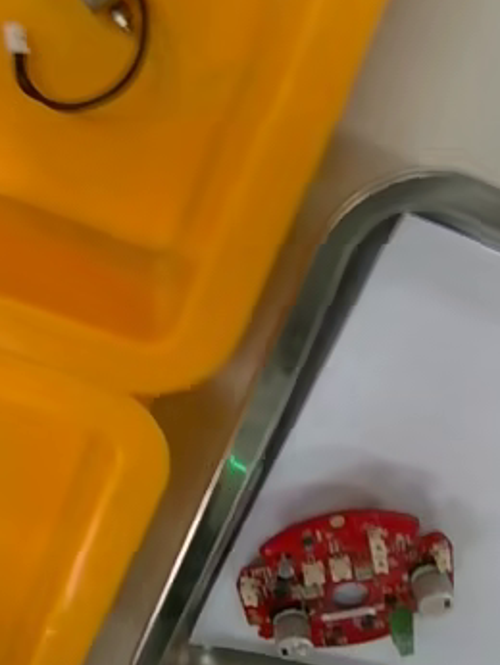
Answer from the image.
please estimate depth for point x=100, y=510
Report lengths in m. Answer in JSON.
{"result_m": 0.227}
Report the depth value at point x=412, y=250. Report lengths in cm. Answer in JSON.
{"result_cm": 26.6}
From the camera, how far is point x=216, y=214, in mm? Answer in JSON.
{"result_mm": 205}
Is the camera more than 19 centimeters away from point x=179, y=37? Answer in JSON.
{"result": true}
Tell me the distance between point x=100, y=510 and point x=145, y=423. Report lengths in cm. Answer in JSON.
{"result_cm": 3.3}
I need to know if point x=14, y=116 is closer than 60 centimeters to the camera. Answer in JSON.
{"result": true}
